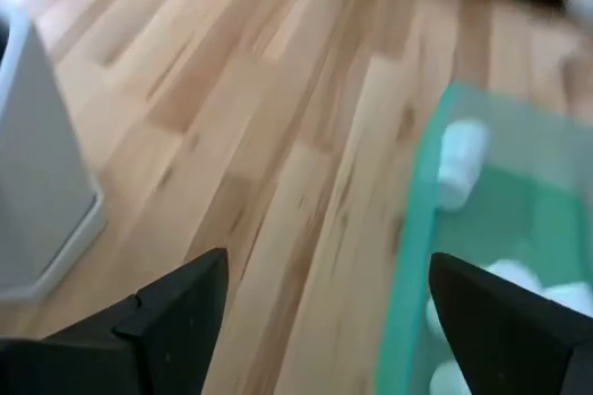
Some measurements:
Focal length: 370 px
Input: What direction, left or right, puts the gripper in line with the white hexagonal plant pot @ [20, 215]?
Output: To grasp the white hexagonal plant pot @ [20, 215], the jaws have to slide left.
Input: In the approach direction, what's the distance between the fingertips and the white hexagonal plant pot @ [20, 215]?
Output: The white hexagonal plant pot @ [20, 215] lies ahead of the gripper tips, along the gripper axis, by 0.063 m.
